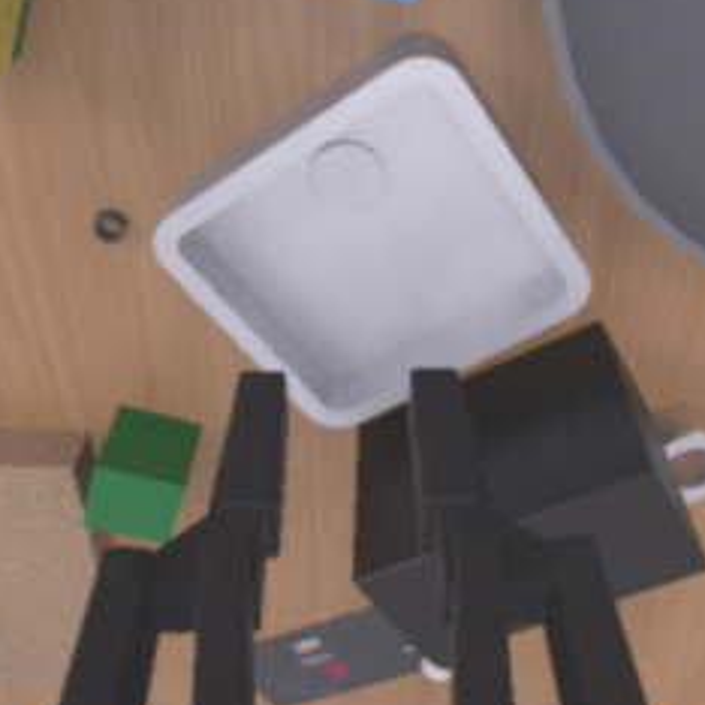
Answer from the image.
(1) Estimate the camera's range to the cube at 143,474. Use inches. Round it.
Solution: 12 in
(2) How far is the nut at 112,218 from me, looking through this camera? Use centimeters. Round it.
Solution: 26 cm
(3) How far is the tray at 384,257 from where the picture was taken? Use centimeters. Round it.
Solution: 27 cm
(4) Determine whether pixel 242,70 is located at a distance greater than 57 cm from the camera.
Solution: no
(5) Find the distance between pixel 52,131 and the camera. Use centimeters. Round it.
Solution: 25 cm
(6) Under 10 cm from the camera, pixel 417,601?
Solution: no
